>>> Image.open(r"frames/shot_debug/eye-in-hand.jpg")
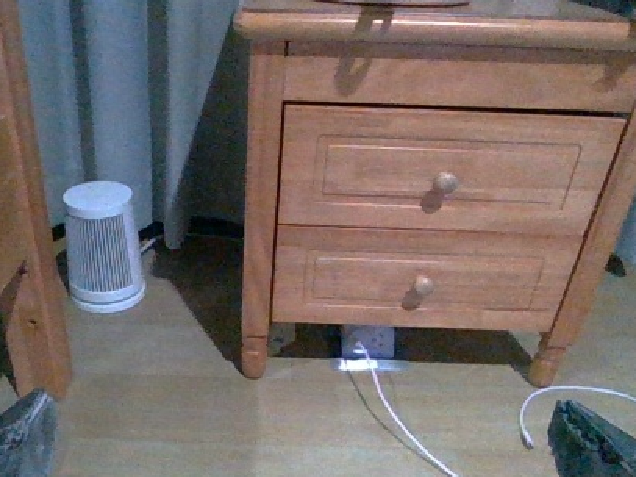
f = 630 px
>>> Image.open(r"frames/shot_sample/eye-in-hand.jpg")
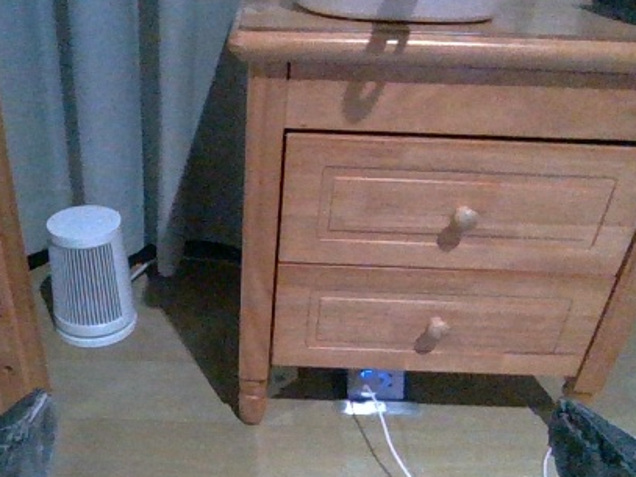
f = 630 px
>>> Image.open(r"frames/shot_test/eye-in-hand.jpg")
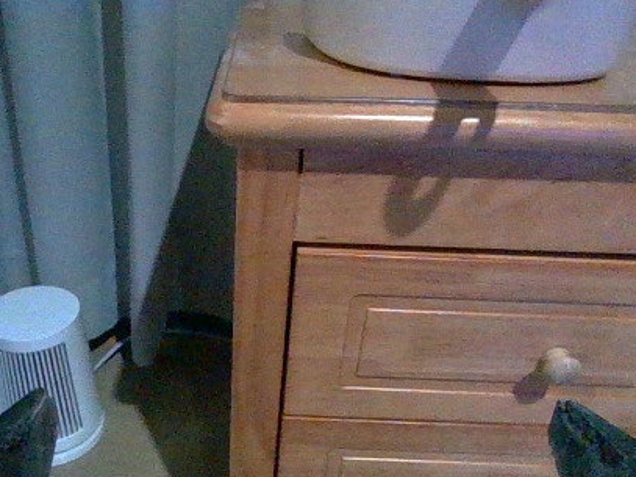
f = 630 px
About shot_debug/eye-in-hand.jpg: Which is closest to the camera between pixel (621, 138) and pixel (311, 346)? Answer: pixel (621, 138)
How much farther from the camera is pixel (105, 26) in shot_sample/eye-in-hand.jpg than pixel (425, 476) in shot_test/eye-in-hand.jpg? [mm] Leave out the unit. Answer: 394
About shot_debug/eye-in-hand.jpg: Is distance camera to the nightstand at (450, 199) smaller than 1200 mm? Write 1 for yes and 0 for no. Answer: 1
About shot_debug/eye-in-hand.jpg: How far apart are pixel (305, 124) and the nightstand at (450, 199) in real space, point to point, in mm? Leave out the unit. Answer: 191
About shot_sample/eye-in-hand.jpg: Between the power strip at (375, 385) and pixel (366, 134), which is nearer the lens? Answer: pixel (366, 134)
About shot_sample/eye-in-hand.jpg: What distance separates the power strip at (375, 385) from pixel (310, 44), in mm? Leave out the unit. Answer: 487
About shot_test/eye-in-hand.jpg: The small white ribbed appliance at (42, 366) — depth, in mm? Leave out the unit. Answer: 681
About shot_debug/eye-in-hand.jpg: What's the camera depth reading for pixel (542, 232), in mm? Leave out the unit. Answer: 773
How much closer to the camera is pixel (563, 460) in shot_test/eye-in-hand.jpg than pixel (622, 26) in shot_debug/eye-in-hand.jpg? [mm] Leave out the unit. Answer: 561
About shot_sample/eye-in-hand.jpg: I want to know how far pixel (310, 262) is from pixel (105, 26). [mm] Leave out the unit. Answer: 489
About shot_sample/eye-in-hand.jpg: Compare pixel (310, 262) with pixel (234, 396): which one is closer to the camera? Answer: pixel (310, 262)
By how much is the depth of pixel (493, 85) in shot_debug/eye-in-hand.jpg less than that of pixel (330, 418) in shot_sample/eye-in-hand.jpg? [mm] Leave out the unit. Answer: 133
